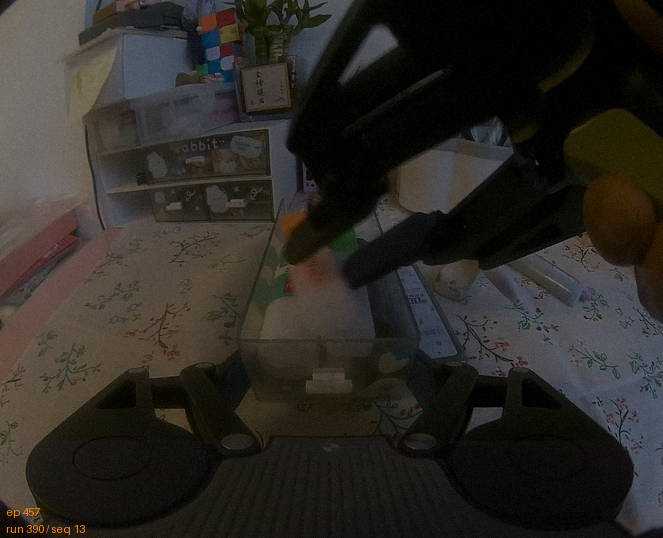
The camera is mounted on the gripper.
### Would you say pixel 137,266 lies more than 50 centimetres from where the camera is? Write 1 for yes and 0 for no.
0

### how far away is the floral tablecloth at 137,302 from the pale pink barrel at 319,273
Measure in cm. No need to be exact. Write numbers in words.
fifteen centimetres

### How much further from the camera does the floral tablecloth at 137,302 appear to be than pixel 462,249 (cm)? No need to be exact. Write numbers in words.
eight centimetres

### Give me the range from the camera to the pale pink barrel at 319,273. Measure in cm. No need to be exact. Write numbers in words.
fourteen centimetres

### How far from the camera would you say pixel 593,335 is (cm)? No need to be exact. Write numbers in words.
sixteen centimetres

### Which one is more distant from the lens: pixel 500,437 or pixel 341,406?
pixel 341,406

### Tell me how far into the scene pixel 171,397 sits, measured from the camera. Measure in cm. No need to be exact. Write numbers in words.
eight centimetres

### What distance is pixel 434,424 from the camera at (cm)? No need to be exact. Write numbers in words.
six centimetres

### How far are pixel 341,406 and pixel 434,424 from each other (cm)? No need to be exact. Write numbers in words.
eight centimetres

